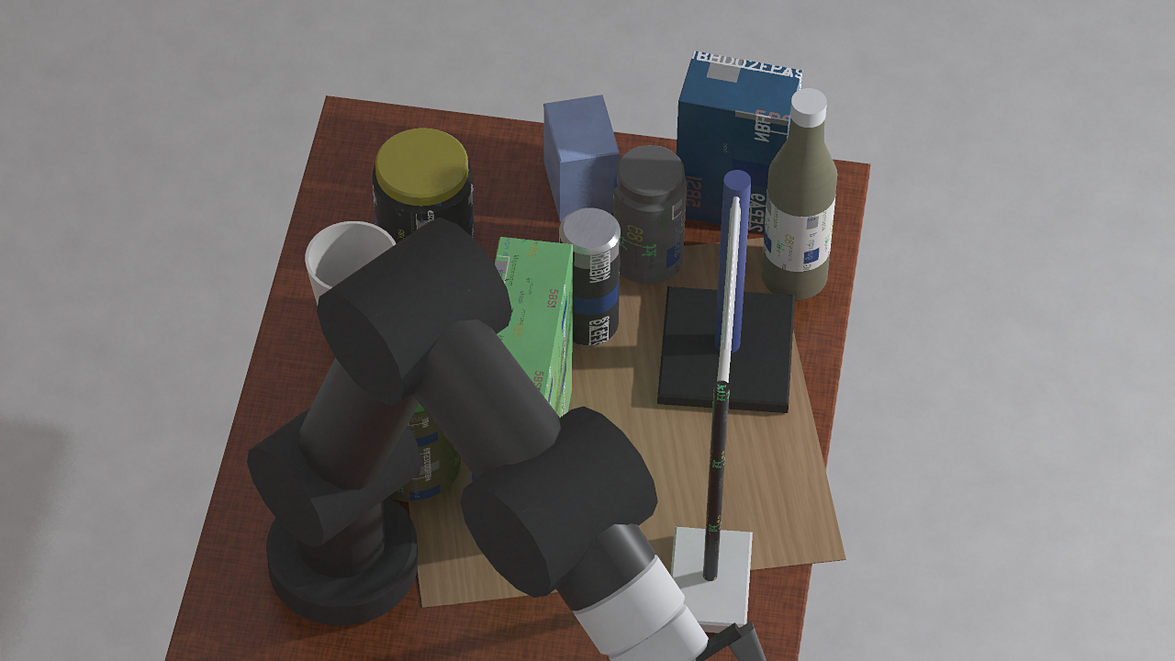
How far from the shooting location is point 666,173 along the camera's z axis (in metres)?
2.973

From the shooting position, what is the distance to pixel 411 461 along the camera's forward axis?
8.989ft

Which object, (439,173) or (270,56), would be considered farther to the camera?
(270,56)

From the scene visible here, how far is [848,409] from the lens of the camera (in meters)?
3.825

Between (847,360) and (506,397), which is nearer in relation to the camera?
(506,397)

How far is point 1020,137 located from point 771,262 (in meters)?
1.132

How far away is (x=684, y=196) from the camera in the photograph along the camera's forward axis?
2.986 metres

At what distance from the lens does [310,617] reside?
2821mm

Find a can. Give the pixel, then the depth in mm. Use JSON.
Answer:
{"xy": [593, 274], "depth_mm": 2930}

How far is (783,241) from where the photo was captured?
2.990m

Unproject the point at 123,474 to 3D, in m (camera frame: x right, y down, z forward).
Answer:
(-0.514, 0.159, 3.763)

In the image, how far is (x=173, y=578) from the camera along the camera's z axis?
3.676m

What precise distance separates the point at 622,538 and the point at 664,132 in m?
1.716

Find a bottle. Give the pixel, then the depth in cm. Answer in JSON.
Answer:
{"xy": [800, 204], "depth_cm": 294.4}

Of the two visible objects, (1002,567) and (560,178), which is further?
(1002,567)

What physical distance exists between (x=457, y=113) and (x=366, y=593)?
0.571 m

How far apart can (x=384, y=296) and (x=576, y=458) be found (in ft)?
0.586

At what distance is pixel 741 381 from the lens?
2970mm

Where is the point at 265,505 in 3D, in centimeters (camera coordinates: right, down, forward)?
(-27.5, 14.9, 290.4)
